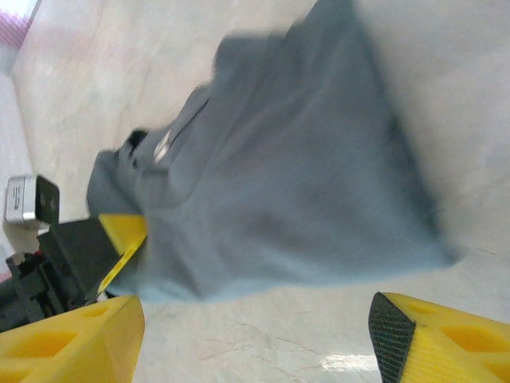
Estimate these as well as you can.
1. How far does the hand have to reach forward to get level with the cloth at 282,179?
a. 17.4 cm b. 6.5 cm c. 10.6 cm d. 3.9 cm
c. 10.6 cm
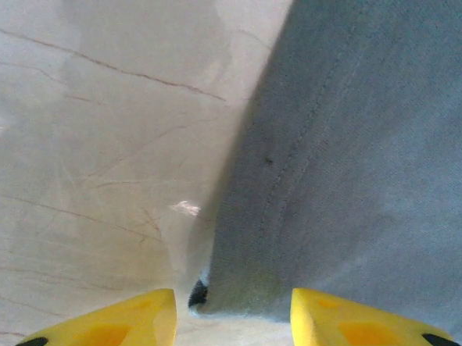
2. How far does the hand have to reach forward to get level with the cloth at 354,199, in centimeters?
1.8 cm.
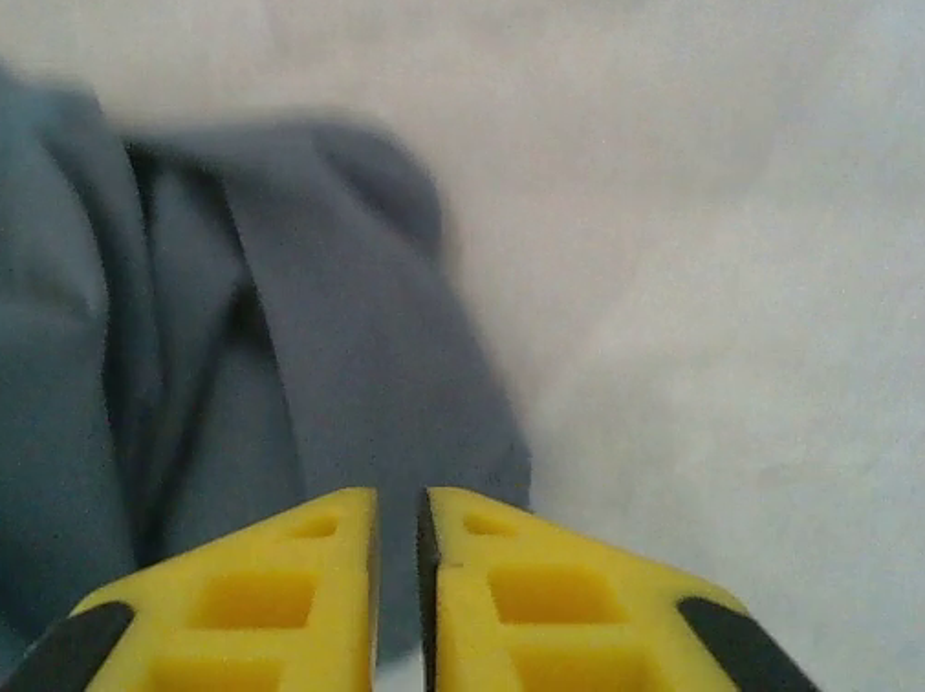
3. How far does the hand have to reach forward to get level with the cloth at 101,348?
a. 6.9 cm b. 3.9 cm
a. 6.9 cm
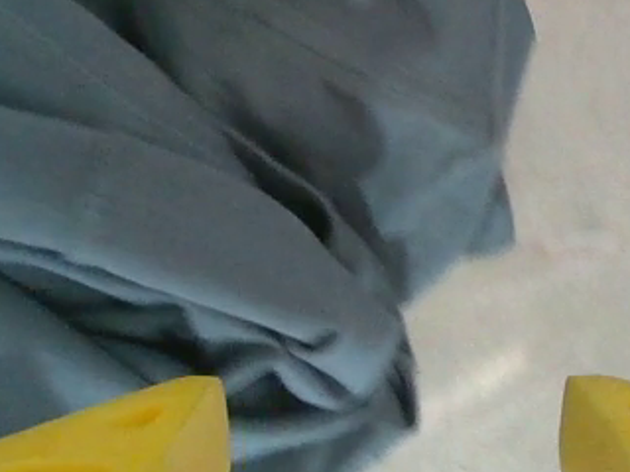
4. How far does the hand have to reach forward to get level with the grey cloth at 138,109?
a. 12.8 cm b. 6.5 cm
a. 12.8 cm
